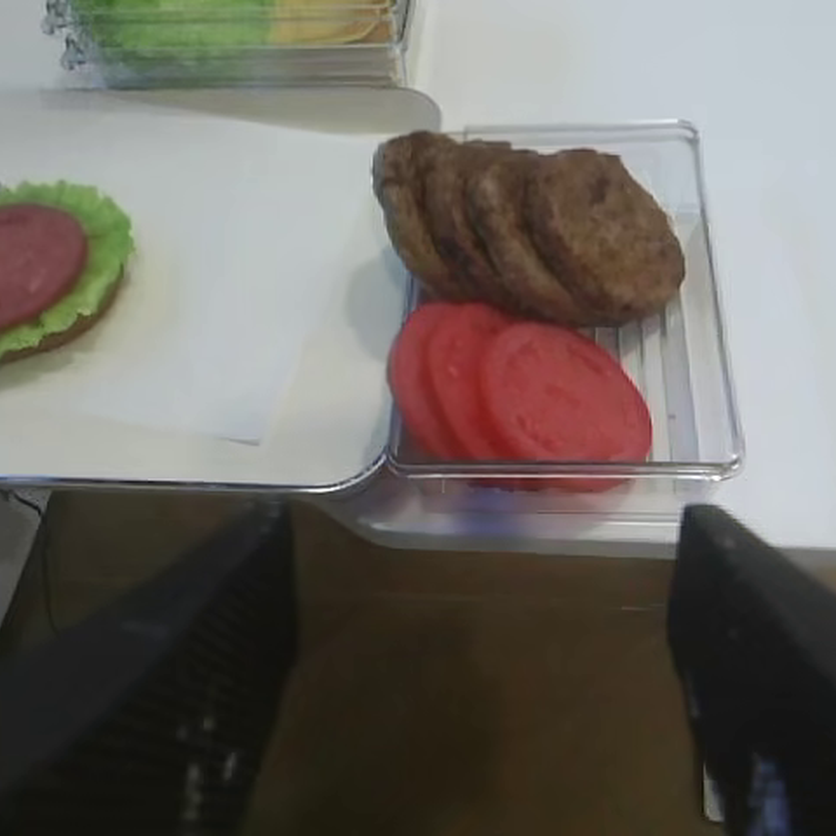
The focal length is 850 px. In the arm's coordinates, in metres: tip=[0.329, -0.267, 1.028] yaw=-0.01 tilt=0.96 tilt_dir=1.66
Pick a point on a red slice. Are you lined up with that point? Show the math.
Red slice: pixel (410, 384)
Going straight down, the gripper lands at: (560, 789)
Error right in the image: about -0.049 m
Error up in the image: about 0.135 m
Image right, in the arm's axes = (cos(yaw), sin(yaw)) = (cos(-0.01), sin(-0.01)) = (1.000, -0.010)
Image up, in the arm's axes = (-sin(yaw), cos(yaw)) = (0.010, 1.000)
Move = error right * image right + error up * image up = -0.049 * (1.000, -0.010) + 0.135 * (0.010, 1.000) = (-0.048, 0.135) m
New position = tip + move = (0.329, -0.267) + (-0.048, 0.135) = (0.281, -0.132) m
Length of the move = sqrt((-0.048)^2 + 0.135^2) = 0.143 m
Lined up (within 0.02 m)? 0.143 >= 0.02, so no
